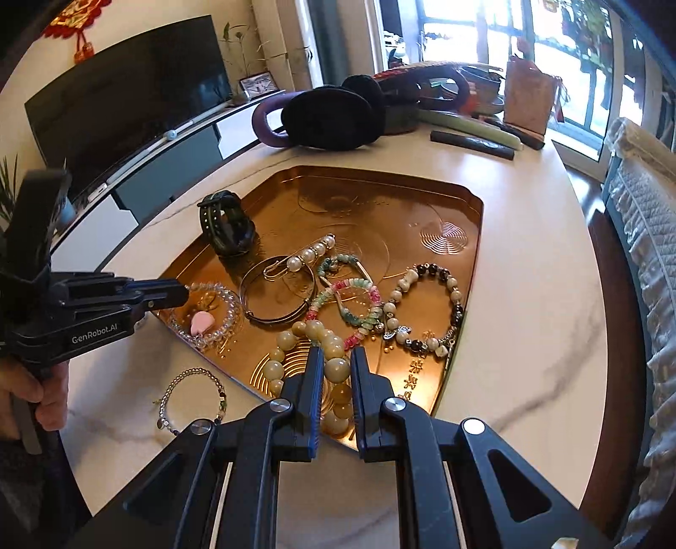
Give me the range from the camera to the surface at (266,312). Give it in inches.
7.4 in.
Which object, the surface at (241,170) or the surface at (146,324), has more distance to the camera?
The surface at (241,170).
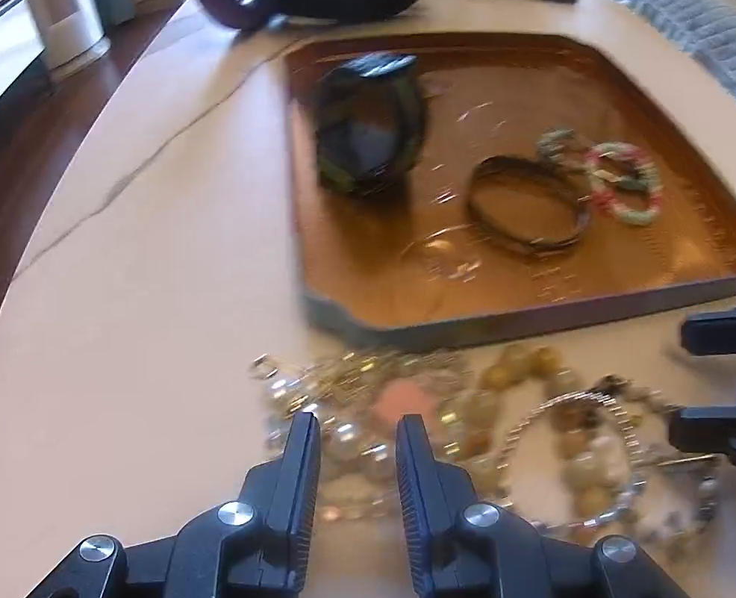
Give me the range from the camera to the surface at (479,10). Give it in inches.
15.4 in.
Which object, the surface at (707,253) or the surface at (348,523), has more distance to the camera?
The surface at (707,253).
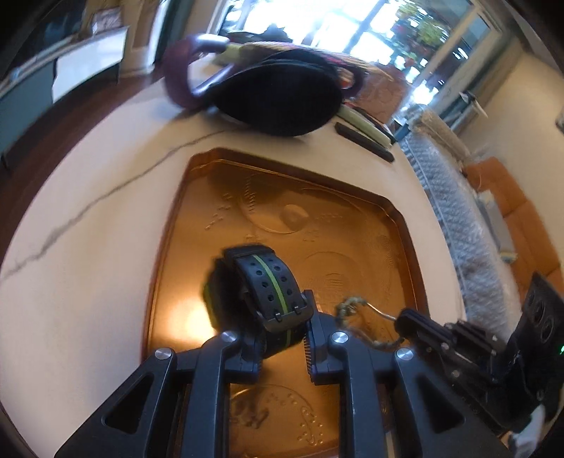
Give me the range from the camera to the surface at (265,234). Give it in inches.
7.0 in.
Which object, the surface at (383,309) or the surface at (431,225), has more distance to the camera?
The surface at (431,225).
